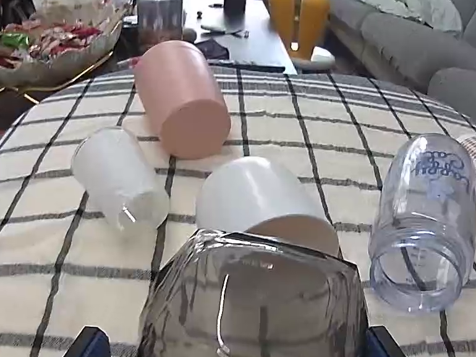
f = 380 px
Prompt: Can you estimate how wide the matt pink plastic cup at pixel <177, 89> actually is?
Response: approximately 6.4 cm

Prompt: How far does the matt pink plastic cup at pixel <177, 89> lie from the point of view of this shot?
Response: approximately 28.3 cm

